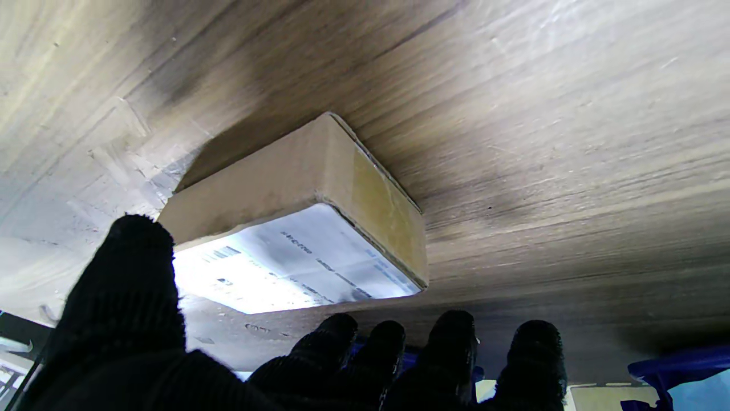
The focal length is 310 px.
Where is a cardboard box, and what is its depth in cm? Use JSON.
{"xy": [295, 229], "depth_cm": 11.4}
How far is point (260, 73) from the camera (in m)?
0.118
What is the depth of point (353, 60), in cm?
10.9
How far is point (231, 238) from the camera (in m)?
0.127
